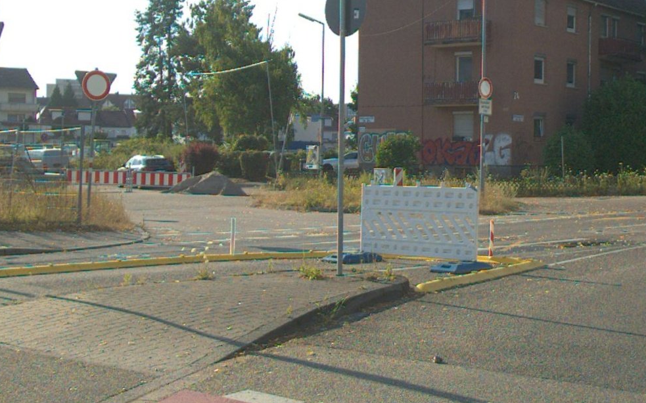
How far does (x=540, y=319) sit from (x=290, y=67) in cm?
6377

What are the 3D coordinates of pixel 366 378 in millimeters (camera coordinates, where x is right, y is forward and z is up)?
(296, 7222, -1140)

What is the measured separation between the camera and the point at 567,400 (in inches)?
259

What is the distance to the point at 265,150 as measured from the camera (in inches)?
2489

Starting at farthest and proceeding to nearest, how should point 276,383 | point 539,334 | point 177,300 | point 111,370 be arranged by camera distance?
point 177,300 > point 539,334 > point 111,370 > point 276,383

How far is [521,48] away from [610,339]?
43008 mm

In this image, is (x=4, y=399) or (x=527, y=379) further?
(x=527, y=379)

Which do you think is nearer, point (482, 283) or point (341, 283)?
point (341, 283)

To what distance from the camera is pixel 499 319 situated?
971cm

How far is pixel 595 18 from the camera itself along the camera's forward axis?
5631 cm

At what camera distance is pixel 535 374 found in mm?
7355

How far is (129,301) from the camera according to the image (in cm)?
984

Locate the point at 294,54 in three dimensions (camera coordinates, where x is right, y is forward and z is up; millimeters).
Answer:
(-1937, 71450, 9410)

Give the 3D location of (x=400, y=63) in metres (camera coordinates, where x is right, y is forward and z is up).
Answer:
(3.96, 53.87, 6.74)

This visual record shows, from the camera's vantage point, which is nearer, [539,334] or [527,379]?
[527,379]

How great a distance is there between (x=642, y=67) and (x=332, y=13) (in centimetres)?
5308

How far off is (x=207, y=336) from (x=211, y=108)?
68.7 m

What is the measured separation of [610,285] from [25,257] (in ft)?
28.6

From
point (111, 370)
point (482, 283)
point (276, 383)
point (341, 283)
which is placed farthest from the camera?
point (482, 283)

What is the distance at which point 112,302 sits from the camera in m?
9.91

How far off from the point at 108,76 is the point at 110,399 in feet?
53.4

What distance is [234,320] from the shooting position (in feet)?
29.8

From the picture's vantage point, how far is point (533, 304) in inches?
419
